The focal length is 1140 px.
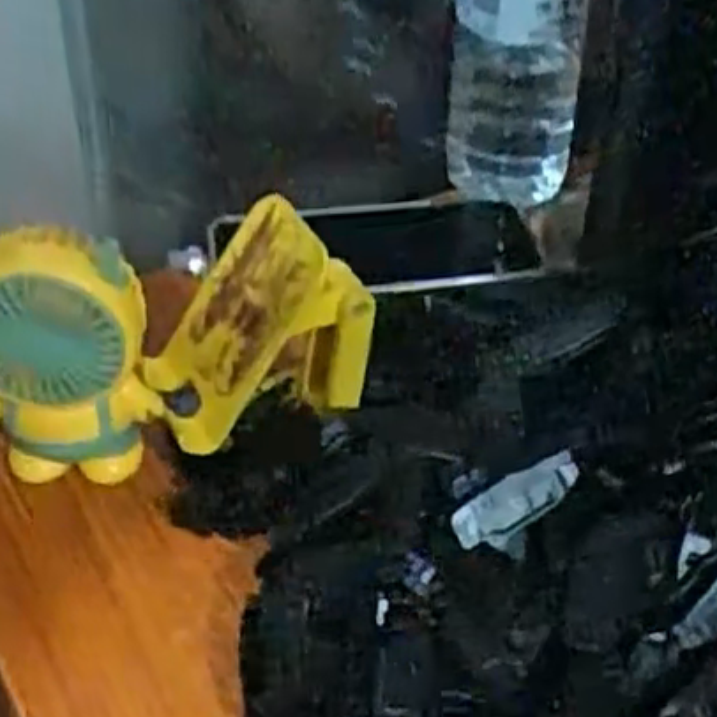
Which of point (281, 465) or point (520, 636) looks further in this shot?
point (281, 465)

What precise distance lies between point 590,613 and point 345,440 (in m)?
0.133

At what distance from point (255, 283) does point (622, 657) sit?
188mm

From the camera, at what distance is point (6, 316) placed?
1.368 feet

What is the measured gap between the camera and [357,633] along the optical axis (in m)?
0.391

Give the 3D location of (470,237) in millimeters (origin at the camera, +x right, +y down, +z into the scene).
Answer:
(60, -65, 612)

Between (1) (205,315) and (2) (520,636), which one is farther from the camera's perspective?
(1) (205,315)

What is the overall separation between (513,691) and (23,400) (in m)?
0.211

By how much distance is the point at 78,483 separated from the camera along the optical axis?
1.536 ft

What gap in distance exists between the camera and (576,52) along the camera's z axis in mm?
612

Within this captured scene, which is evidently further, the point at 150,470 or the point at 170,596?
the point at 150,470

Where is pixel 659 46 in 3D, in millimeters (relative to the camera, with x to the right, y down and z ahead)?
(159, -165, 595)

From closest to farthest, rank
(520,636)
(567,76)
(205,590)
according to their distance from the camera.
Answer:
(520,636), (205,590), (567,76)

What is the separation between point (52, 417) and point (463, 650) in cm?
18.3

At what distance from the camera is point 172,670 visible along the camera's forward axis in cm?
40.4

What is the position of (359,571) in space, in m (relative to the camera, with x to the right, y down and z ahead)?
(0.000, 0.077, 0.413)

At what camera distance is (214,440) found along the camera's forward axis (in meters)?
0.435

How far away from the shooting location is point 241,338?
0.431m

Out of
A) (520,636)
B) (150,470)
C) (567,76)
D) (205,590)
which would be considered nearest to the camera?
(520,636)

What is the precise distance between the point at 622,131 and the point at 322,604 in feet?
1.098

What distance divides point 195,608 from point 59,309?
0.118 metres

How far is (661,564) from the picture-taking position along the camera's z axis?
14.77 inches

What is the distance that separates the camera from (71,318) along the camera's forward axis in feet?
1.360
